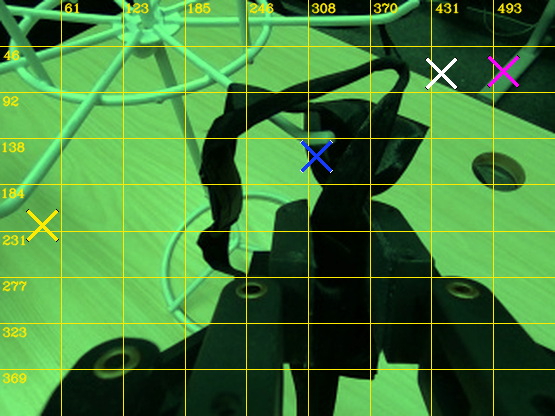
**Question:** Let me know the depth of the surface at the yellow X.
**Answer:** 35.5 centimetres

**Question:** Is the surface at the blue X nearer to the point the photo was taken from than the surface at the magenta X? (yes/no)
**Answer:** yes

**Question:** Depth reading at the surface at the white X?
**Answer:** 134.6 centimetres

